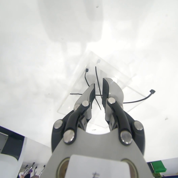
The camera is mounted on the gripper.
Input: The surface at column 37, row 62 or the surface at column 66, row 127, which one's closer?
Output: The surface at column 66, row 127 is the nearer one.
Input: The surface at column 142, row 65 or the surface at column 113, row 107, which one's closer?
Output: The surface at column 113, row 107 is the nearer one.
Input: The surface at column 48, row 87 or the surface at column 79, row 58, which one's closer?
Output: The surface at column 79, row 58 is the nearer one.
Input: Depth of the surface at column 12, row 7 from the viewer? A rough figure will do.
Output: About 9 cm.
